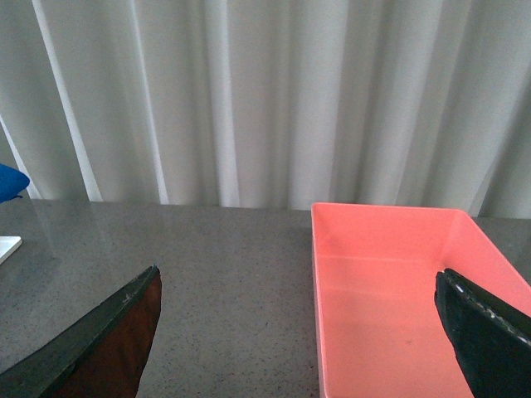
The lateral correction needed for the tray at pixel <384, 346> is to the right.
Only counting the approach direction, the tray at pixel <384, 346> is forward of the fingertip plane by 194 mm.
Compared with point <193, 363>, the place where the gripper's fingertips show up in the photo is higher.
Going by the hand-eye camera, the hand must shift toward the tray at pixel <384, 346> down.
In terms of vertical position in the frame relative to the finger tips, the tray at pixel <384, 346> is further down.
